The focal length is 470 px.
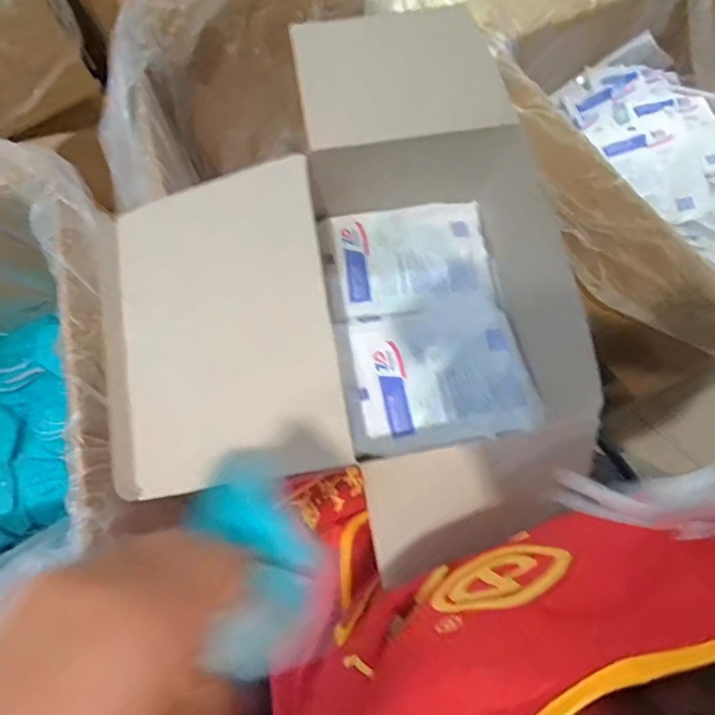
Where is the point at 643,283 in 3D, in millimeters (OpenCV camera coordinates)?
(386, -100, 633)

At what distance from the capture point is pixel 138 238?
0.41m

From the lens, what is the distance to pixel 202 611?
0.538ft

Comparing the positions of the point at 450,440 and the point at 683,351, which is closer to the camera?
the point at 450,440

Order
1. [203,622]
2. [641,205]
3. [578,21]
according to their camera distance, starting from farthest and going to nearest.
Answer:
[578,21] → [641,205] → [203,622]

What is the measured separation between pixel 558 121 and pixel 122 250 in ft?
1.98

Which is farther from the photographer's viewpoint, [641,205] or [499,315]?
[641,205]

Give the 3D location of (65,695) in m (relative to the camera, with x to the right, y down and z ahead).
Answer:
(-0.090, 0.104, 0.144)

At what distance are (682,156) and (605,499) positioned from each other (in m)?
0.76

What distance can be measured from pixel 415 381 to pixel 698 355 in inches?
16.19

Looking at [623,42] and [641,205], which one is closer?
[641,205]

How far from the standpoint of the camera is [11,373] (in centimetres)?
87.0

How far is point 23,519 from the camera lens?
2.691 feet

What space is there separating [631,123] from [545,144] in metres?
0.19

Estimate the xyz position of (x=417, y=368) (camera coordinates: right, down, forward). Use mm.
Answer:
(59, 11, 464)

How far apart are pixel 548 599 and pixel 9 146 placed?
80.0 centimetres

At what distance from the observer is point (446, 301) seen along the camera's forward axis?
0.50m

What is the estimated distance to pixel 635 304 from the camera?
64.4 cm

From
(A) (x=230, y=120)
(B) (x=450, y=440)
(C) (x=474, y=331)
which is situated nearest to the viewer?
(B) (x=450, y=440)

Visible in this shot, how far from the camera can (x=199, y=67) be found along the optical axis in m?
0.87

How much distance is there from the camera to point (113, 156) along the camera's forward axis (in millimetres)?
700

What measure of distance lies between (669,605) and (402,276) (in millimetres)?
368

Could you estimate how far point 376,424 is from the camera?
0.45m
